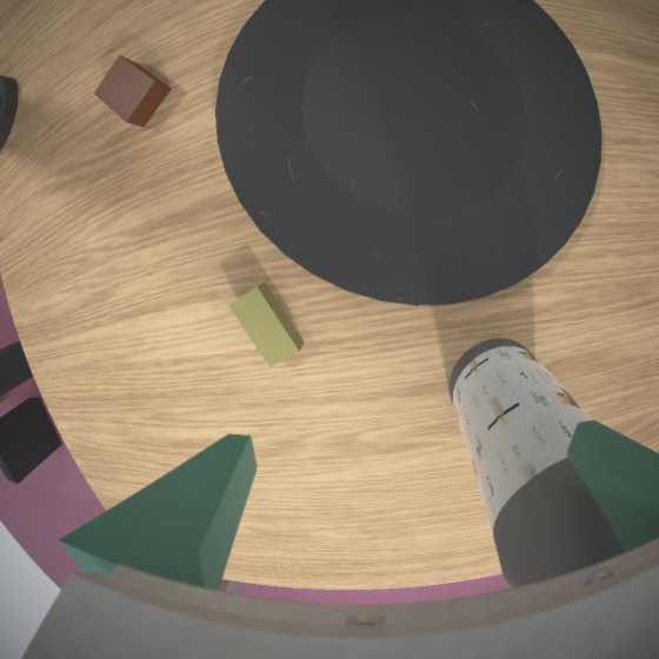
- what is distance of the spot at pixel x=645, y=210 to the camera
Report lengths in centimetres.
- Approximately 15.5 cm.
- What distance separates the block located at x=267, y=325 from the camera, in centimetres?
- 20.3 cm or so.
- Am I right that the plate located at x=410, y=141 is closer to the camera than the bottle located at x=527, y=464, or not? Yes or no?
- no
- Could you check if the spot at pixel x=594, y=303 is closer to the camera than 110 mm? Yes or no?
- no
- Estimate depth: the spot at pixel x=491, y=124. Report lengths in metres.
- Its depth is about 0.156 m.
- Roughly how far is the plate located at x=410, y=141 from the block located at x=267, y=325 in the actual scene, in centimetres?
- About 13.6 cm, straight-line.
